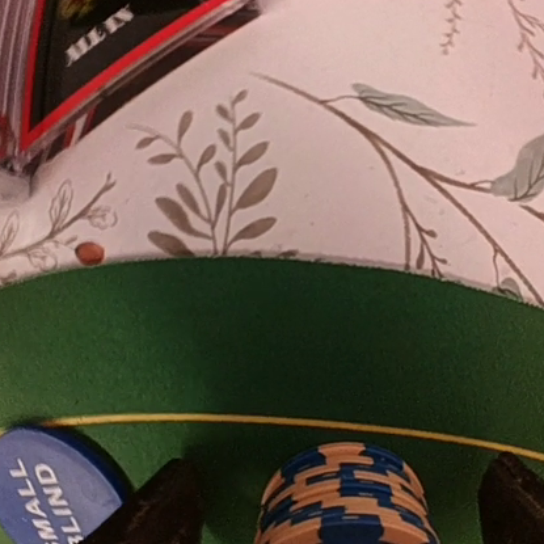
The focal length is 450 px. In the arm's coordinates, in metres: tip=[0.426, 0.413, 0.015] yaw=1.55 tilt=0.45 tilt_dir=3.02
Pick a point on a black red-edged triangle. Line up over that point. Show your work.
Black red-edged triangle: at (112, 9)
Where the gripper would land: (339, 481)
Offset right in the picture: about -0.050 m
Offset up in the picture: about 0.110 m
Picture right, in the arm's axes = (cos(yaw), sin(yaw)) = (cos(1.55), sin(1.55)) = (0.021, 1.000)
Picture up, in the arm's axes = (-sin(yaw), cos(yaw)) = (-1.000, 0.021)
Move = offset right * picture right + offset up * picture up = -0.050 * (0.021, 1.000) + 0.110 * (-1.000, 0.021) = (-0.111, -0.048) m
Target = tip + move = (0.426, 0.413) + (-0.111, -0.048) = (0.315, 0.365) m
Length of the move = sqrt((-0.111)^2 + (-0.048)^2) = 0.121 m
Lined up before moving (within 0.02 m)? 0.121 >= 0.02, so no
